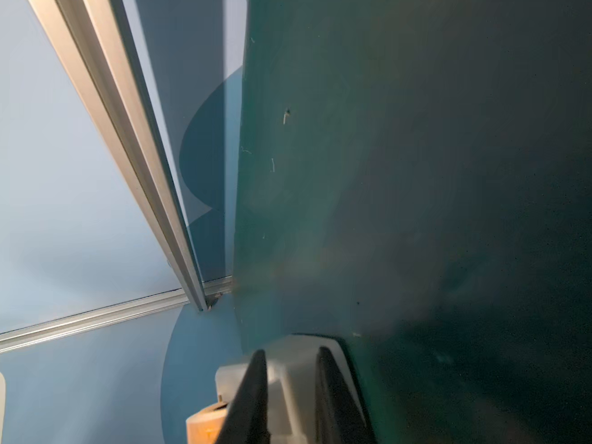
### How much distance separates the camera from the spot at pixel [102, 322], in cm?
70.8 centimeters

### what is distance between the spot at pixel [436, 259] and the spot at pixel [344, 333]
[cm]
6.5 centimeters

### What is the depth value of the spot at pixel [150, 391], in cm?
69.1 centimeters

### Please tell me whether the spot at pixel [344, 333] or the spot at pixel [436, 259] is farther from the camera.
the spot at pixel [344, 333]

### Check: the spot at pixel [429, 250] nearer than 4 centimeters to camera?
no

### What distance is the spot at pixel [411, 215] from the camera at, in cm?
7.0 centimeters

